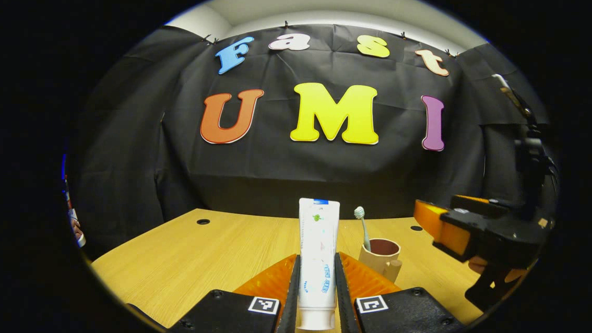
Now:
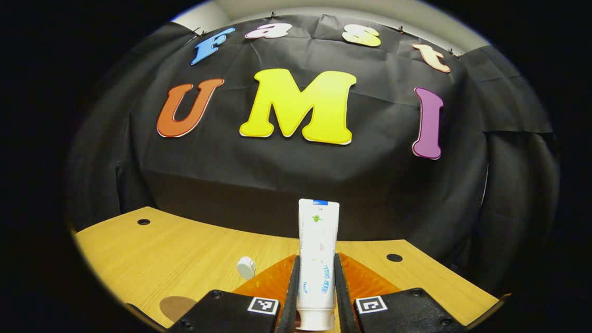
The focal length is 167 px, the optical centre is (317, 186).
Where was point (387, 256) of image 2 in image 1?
[411, 227]
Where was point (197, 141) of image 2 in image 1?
[250, 146]
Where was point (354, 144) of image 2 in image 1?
[380, 143]
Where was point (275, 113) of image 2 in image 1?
[319, 121]
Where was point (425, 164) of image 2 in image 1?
[433, 155]
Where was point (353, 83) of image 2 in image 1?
[375, 95]
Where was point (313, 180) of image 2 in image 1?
[353, 172]
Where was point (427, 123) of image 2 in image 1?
[432, 123]
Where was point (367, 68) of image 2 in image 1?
[382, 79]
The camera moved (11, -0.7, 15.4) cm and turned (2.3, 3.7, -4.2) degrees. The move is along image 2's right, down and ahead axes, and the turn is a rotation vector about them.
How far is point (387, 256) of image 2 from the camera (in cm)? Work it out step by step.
Same point in image 1: (411, 227)
Lens distortion: too large to triangulate
Depth by eye ≈ 41.7 cm
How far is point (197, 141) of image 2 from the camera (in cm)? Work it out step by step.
Same point in image 1: (250, 146)
Lens distortion: too large to triangulate
Depth by eye ≈ 41.5 cm
